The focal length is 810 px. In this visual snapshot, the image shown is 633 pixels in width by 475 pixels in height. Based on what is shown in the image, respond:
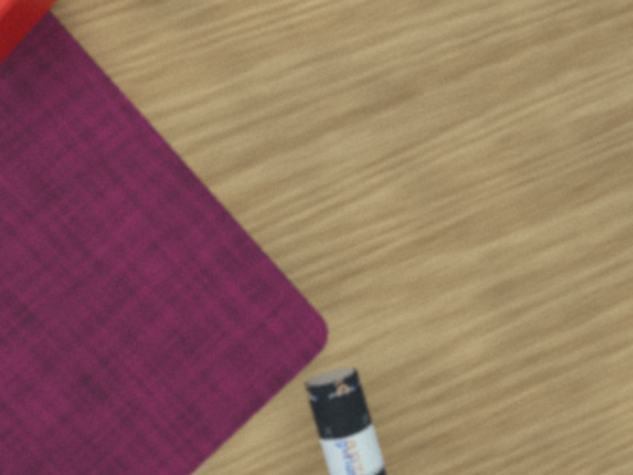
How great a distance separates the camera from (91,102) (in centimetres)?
26.2

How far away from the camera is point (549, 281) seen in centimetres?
29.4

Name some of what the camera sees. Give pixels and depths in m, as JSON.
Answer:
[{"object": "battery", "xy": [357, 472], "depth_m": 0.262}]

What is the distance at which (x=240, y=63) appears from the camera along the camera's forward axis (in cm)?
27.3

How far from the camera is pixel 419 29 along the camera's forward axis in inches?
11.25

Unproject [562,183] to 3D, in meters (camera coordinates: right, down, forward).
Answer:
(0.090, -0.020, 0.296)

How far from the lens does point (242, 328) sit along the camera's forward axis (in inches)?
10.69

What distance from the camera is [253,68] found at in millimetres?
274

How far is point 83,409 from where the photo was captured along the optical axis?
26.2 cm

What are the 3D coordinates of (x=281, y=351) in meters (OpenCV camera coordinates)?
(-0.012, 0.039, 0.274)

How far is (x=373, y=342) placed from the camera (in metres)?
0.282
